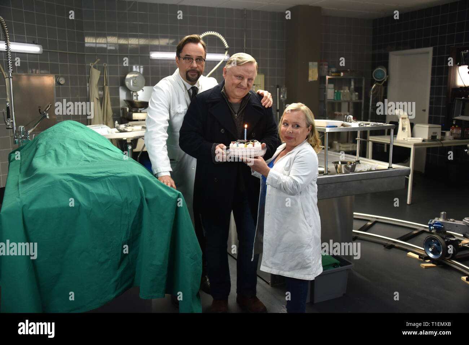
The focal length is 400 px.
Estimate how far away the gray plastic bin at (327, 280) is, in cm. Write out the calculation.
Edge pixels: (336, 255), (324, 301)
Physical size ≈ 29.7 cm
Size in pixels = √((336 − 324)² + (301 − 255)²) = 48 px
Depth = focal length × physical size / size in pixels = 400 × 29.7 / 48 = 247.5 cm
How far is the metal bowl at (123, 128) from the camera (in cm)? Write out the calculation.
Edge pixels: (116, 128), (132, 126)
Physical size ≈ 14.8 cm
Size in pixels = √((132 − 116)² + (128 − 126)²) = 16 px
Depth = focal length × physical size / size in pixels = 400 × 14.8 / 16 = 370.0 cm
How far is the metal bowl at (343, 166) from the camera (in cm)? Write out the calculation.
Edge pixels: (332, 163), (356, 163)
Physical size ≈ 16.4 cm
Size in pixels = 356 − 332 = 24 px
Depth = focal length × physical size / size in pixels = 400 × 16.4 / 24 = 273.3 cm
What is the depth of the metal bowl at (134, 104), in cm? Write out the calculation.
Edge pixels: (124, 101), (148, 104)
Physical size ≈ 33.1 cm
Size in pixels = √((148 − 124)² + (104 − 101)²) = 24 px
Depth = focal length × physical size / size in pixels = 400 × 33.1 / 24 = 551.7 cm
